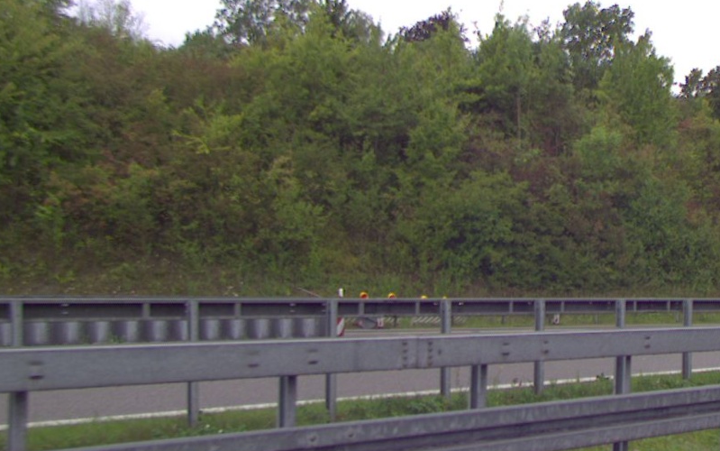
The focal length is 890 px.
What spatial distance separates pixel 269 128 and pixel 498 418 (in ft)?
91.8

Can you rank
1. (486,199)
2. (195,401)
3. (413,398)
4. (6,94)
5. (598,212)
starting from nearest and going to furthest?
(195,401)
(413,398)
(6,94)
(486,199)
(598,212)

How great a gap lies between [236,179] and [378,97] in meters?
7.05

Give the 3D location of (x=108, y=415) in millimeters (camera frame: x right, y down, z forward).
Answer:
(-2229, 1665, 8504)

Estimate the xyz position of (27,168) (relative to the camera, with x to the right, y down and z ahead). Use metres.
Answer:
(-11.76, -1.92, 35.05)

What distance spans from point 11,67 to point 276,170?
11.4 m

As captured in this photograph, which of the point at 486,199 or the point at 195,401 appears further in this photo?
the point at 486,199

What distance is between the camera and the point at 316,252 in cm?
3442

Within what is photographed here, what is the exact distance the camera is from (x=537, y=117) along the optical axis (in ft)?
146

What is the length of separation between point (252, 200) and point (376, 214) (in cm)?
547

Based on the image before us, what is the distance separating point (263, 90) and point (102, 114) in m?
6.27

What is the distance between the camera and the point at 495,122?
4337 cm

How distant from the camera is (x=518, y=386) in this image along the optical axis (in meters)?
10.6

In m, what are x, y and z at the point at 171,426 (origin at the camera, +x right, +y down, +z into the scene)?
(-1.55, 1.64, 7.83)

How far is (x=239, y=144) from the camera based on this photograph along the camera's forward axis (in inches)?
1522

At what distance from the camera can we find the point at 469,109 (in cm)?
3873

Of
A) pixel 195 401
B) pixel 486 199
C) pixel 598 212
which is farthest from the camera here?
pixel 598 212

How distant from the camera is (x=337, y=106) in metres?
39.3

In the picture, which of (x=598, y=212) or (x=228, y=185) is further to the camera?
(x=598, y=212)

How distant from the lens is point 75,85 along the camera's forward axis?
36.9m

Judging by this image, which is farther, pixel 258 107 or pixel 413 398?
pixel 258 107

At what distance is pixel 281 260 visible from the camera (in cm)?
3416

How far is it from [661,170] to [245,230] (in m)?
21.3
